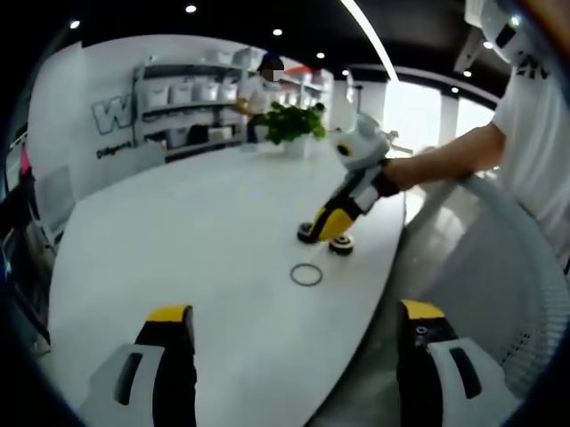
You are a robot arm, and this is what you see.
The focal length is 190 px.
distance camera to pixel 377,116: 4.2 m
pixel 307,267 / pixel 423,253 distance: 0.2 m
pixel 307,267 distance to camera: 0.3 m
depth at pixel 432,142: 3.5 m
